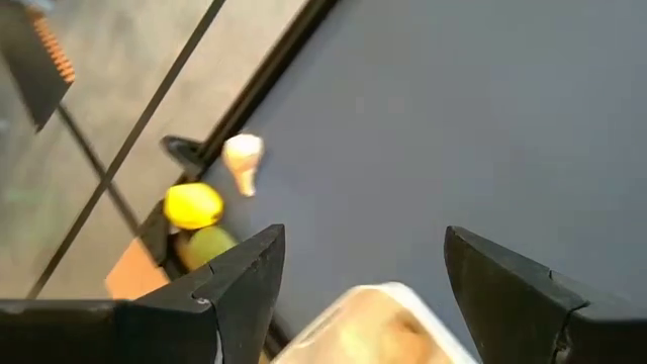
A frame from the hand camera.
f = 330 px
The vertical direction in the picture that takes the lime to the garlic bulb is up.
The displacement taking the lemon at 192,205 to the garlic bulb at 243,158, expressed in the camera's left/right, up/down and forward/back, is 5.6 cm right, 5.0 cm up and 0.7 cm back.
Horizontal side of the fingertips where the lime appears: left
